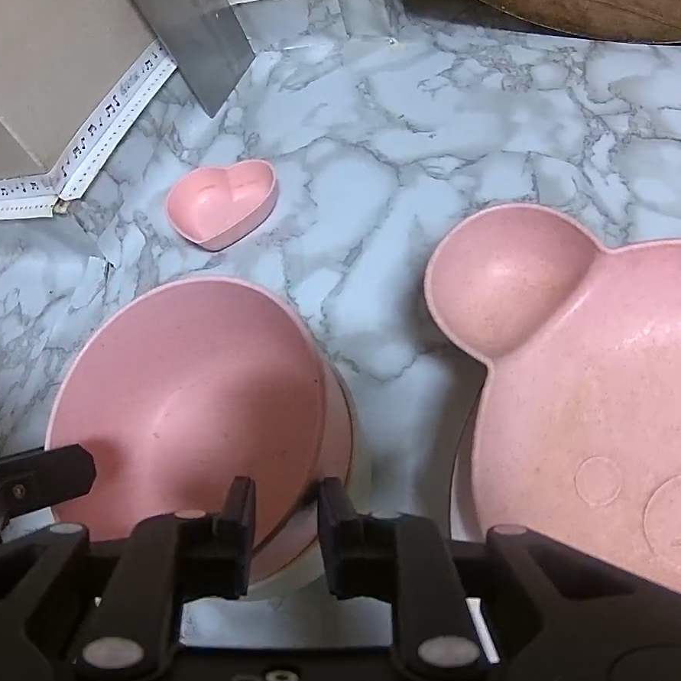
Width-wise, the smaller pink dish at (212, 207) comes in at 0.072 m.
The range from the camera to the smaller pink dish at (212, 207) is 0.361 m.
